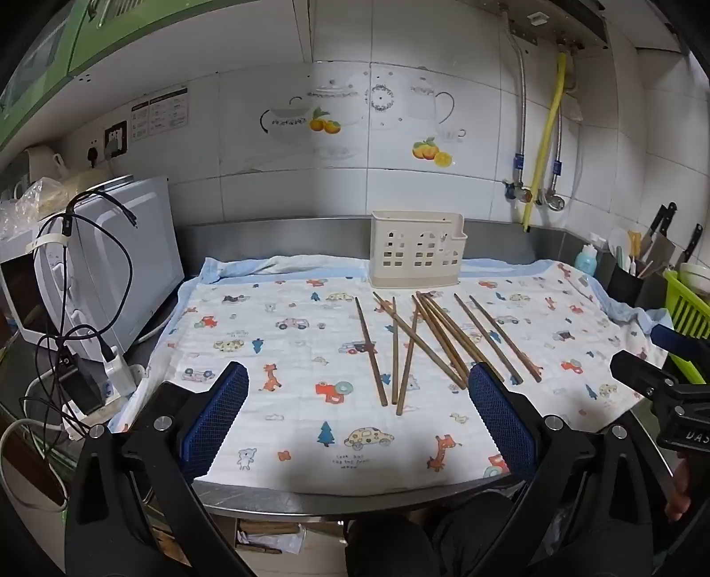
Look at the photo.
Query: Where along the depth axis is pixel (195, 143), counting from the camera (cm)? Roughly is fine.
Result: 47
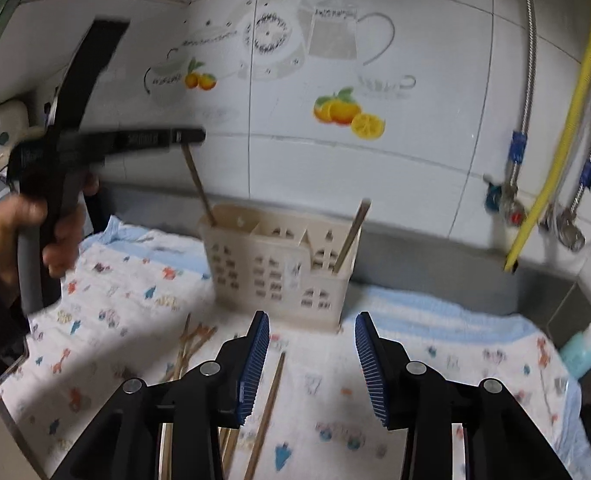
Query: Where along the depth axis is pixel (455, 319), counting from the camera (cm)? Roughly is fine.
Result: 37
